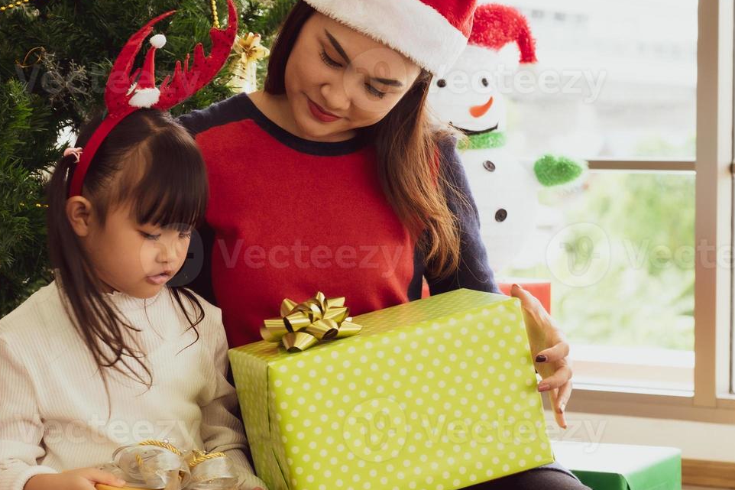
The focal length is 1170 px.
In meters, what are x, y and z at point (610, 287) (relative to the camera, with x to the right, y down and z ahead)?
(0.61, 0.11, 2.92)

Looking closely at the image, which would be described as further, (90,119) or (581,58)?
(581,58)

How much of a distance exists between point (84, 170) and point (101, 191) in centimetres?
3

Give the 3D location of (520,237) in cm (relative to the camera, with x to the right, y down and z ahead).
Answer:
(33, -2, 252)

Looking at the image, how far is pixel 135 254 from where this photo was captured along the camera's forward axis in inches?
59.4

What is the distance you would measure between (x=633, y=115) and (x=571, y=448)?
1.04 meters

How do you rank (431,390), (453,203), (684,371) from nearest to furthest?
(431,390) → (453,203) → (684,371)

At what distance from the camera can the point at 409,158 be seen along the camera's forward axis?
171 cm

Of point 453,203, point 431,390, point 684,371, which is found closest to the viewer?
point 431,390

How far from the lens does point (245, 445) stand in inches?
64.4

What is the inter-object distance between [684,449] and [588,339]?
44 centimetres

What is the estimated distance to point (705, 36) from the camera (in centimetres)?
256

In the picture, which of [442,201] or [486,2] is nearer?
[442,201]

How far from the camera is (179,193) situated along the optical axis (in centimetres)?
151

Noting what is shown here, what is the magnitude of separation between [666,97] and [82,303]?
169 centimetres

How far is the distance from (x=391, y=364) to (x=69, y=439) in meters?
0.43

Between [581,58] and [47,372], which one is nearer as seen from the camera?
[47,372]

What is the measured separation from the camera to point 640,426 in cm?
263

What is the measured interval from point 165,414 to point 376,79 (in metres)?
0.53

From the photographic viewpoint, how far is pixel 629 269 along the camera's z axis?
114 inches

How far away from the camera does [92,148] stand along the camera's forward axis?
152cm

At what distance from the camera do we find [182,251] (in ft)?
5.05

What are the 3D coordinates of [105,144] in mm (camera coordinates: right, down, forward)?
(-333, -128, 1517)
